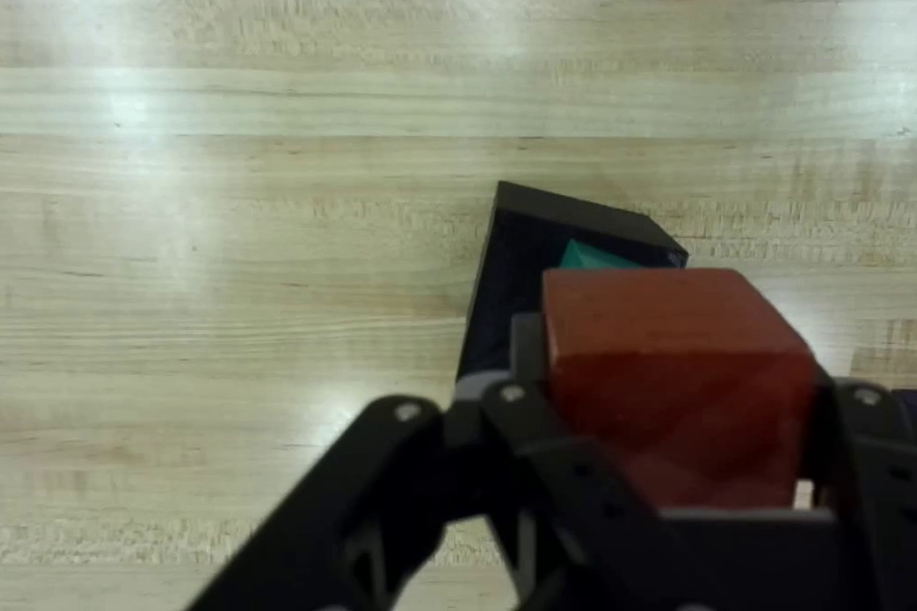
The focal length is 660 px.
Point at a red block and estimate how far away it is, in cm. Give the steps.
Location: (683, 363)
Endpoints: (550, 388), (813, 388)
Apparent span = 813 - 550 = 263 px
Physical span ≈ 5.2 cm
Distance from the camera = focal length * physical span / apparent span = 660 * 5.2 / 263 = 13.0 cm
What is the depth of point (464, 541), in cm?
33.1
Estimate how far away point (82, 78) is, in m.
0.269
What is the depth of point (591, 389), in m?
0.129
